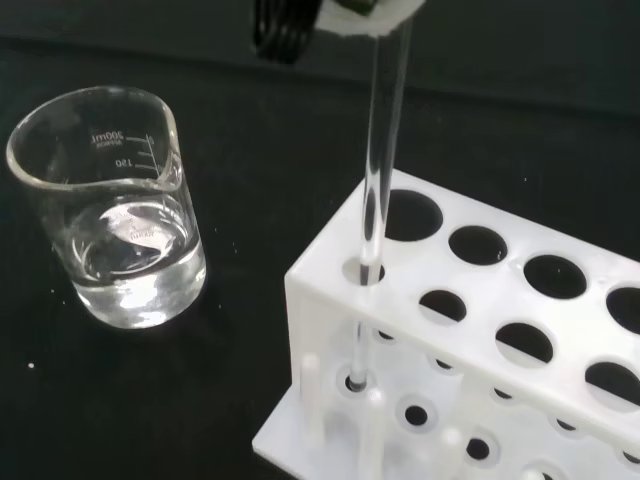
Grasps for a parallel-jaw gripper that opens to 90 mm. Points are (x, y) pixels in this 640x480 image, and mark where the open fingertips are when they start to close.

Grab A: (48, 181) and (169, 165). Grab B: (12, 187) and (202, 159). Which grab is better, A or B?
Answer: B

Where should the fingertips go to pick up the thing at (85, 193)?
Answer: [[4, 216], [207, 156]]

